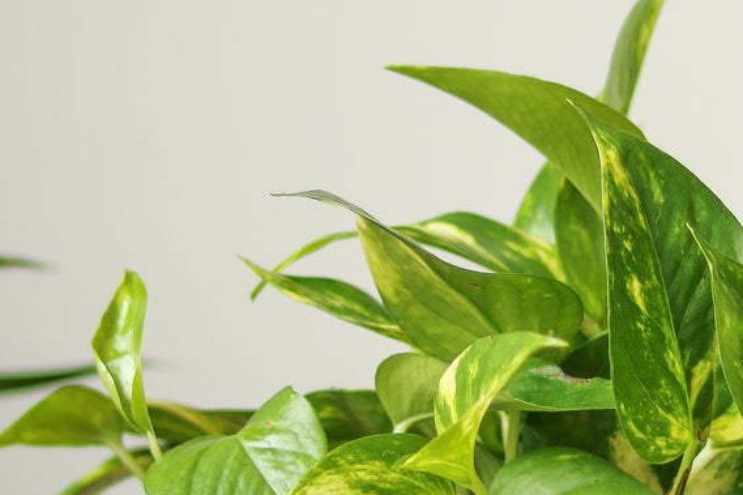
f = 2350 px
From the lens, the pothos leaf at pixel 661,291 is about 64.1 centimeters away.
